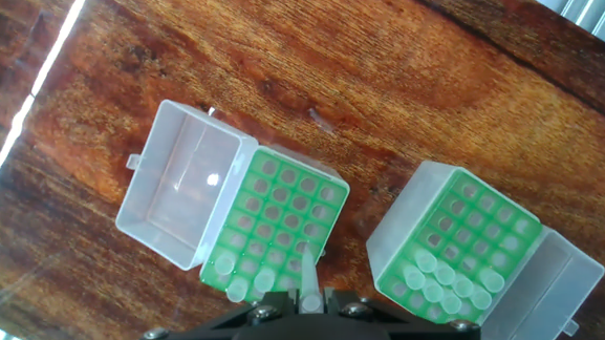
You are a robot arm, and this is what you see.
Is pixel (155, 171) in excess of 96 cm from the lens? No.
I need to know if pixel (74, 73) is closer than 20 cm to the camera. No.
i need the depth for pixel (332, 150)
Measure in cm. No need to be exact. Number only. 52
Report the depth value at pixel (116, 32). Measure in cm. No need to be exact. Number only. 51
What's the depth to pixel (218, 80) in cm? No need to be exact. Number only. 51
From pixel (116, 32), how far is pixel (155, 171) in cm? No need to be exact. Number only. 16
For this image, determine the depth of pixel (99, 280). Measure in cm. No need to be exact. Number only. 54
